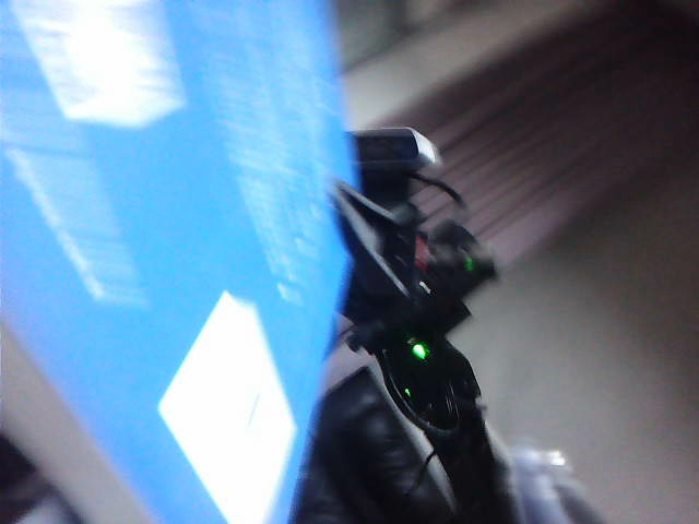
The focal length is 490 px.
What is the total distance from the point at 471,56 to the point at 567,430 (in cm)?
113.6

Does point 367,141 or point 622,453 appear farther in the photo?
point 622,453

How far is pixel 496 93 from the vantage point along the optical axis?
1512mm

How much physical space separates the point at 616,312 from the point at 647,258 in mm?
176

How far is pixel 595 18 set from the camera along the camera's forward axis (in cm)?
157.7

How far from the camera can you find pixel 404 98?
154.9 cm

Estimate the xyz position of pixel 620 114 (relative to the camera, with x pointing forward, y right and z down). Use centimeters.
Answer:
(143.7, 75.5, -43.0)

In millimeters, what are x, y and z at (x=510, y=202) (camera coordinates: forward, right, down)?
(1377, 421, -169)

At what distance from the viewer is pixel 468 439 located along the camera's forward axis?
423mm

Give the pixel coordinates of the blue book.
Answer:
(165, 218)

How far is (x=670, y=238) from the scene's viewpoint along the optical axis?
1.315 meters

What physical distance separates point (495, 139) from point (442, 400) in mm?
1202

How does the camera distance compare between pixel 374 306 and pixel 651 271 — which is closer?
pixel 374 306

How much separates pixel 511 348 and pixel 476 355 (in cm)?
8.9

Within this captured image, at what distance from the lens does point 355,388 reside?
131.8 centimetres

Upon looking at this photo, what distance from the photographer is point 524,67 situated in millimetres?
1536

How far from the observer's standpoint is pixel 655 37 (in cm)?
151.6
